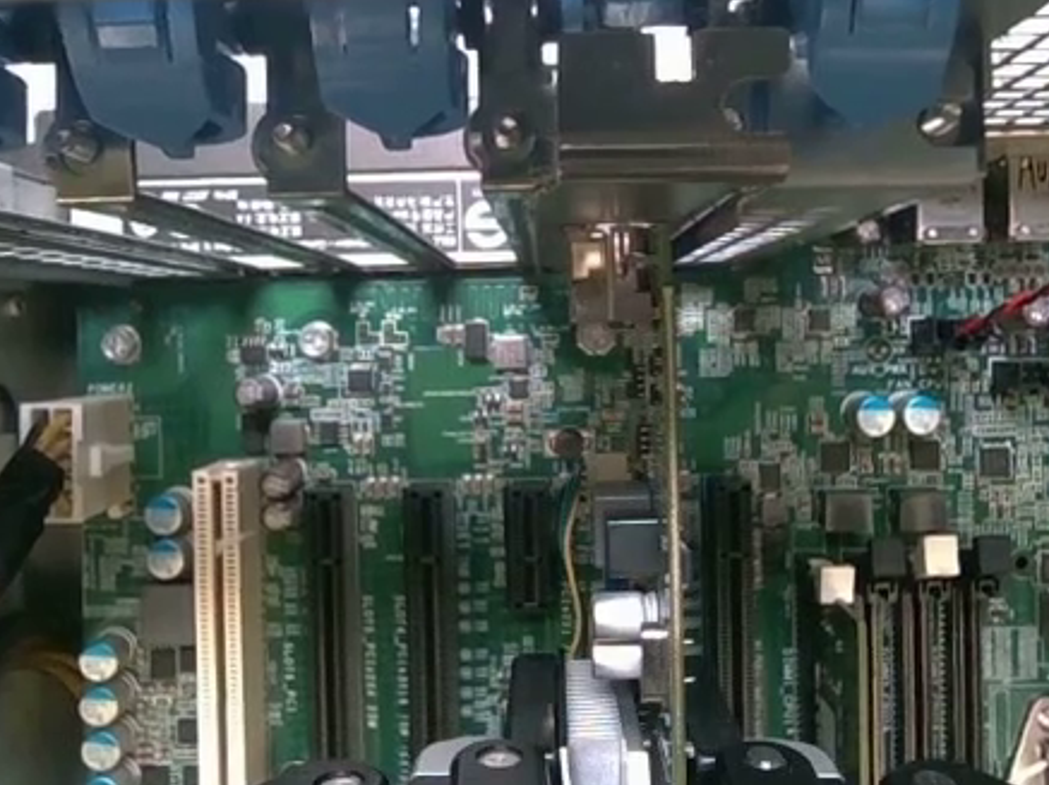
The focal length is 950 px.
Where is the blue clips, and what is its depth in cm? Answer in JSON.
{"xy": [157, 70], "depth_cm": 7.7}
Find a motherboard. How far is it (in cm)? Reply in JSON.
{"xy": [1023, 466], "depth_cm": 19.6}
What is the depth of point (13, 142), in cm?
8.5
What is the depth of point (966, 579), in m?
0.185
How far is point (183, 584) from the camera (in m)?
0.193
